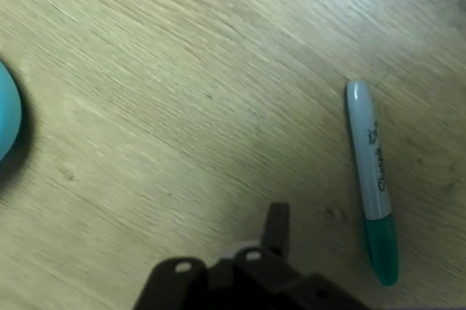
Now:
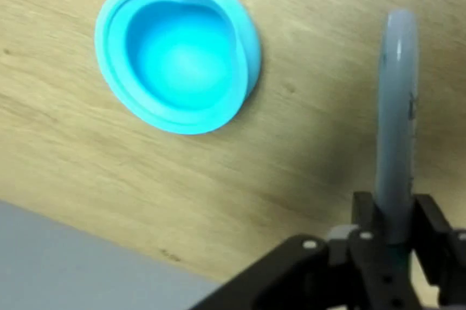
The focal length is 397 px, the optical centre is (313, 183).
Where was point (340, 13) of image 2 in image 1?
[131, 100]
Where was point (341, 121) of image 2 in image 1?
[128, 224]
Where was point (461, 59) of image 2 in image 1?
[267, 176]
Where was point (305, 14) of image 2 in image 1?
[90, 94]
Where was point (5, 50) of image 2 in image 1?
out of view
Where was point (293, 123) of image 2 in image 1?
[68, 217]
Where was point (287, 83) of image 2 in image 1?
[64, 167]
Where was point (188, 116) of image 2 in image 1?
out of view
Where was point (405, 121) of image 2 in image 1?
moved
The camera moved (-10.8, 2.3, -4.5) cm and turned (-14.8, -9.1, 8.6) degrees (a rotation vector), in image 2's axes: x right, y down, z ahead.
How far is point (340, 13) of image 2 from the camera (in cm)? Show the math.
In image 1: (131, 100)
Lens distortion: small
Without the rotation = (131, 100) rotated by (14.8, 9.1, -8.6) degrees = (173, 19)
Parallax in x = 173 - 340 = -167 px
Pixels from centre = 173 - 313 = -140 px
Depth = (focal length * move right - pixels from centre * move ahead) / parallax = (397 * (-10.8) - (-140) * (-4.5)) / (-167) = (-4287.6 - 630) / (-167) = -4917.6 / (-167) = 29.4 cm
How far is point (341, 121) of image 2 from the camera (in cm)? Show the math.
In image 1: (128, 224)
Lens distortion: small
Without the rotation = (128, 224) rotated by (14.8, 9.1, -8.6) degrees = (200, 143)
Parallax in x = 200 - 341 = -141 px
Pixels from centre = 200 - 313 = -113 px
Depth = (focal length * move right - pixels from centre * move ahead) / parallax = (397 * (-10.8) - (-113) * (-4.5)) / (-141) = (-4287.6 - 508.5) / (-141) = -4796.1 / (-141) = 34.0 cm
